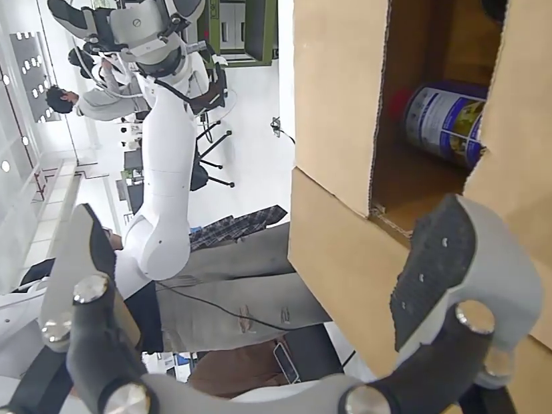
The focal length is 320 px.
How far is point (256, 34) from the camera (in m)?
1.664
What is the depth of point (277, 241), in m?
1.044
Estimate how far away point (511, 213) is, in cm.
13.2
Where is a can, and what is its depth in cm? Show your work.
Pixel: (441, 117)
Endpoints: (433, 154), (438, 82)
Apparent size = √((438 - 433)² + (154 - 82)²) = 72 px
Real size ≈ 6.2 cm
Depth = focal length × real size / apparent size = 320 × 6.2 / 72 = 27.6 cm
